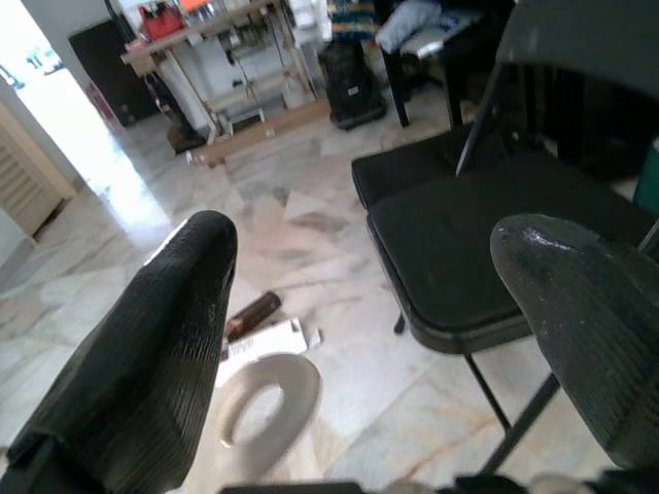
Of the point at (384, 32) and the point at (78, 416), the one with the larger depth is the point at (384, 32).
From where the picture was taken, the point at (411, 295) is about 59.2 cm away.
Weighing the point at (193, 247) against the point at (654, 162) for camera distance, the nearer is the point at (193, 247).
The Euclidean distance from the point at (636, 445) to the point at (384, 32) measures 170.5 cm.
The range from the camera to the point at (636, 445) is 6.9 cm.
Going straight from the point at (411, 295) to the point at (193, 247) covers 53.8 cm.
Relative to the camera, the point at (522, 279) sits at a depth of 9.1 cm.
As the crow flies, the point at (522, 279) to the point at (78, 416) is 8.7 cm.
